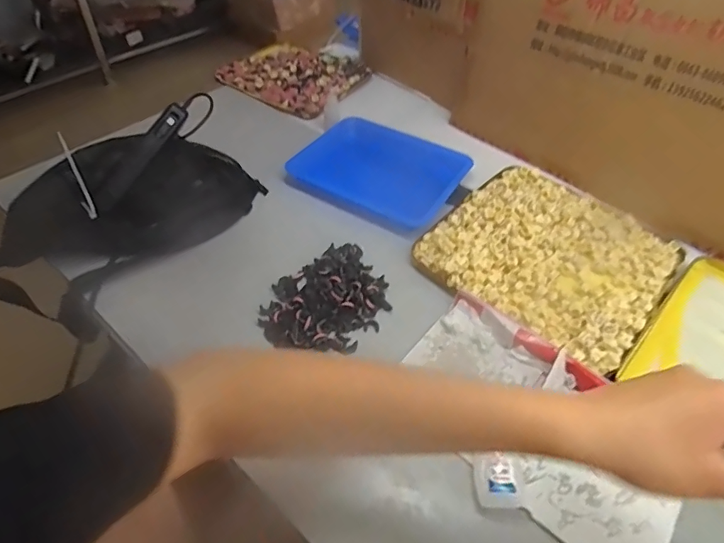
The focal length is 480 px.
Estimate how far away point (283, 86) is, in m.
0.885
